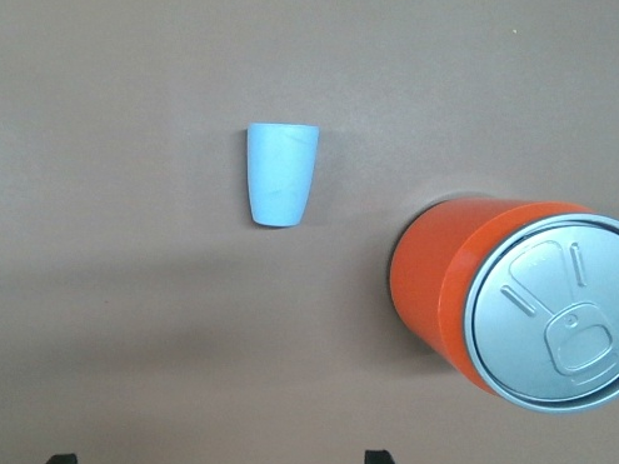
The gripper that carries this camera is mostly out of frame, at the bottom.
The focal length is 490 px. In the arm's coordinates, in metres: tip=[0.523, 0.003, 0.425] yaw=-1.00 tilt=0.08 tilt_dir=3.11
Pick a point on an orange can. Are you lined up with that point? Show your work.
Orange can: pixel (528, 293)
Going straight down, the gripper lands at: (257, 267)
Gap right in the image: about 0.221 m
Gap up in the image: about 0.008 m, after correcting for the viewing angle (in raw pixels, the point is below the landing spot)
Image right, in the arm's axes = (cos(yaw), sin(yaw)) = (cos(-1.00), sin(-1.00)) = (0.540, -0.841)
Image up, in the arm's axes = (-sin(yaw), cos(yaw)) = (0.841, 0.540)
Move = gap right * image right + gap up * image up = 0.221 * (0.540, -0.841) + 0.008 * (0.841, 0.540) = (0.126, -0.182) m
Goal = tip + move = (0.523, 0.003) + (0.126, -0.182) = (0.649, -0.179) m
Length of the move = sqrt(0.126^2 + (-0.182)^2) = 0.221 m
Lined up (within 0.02 m)? 0.221 >= 0.02, so no
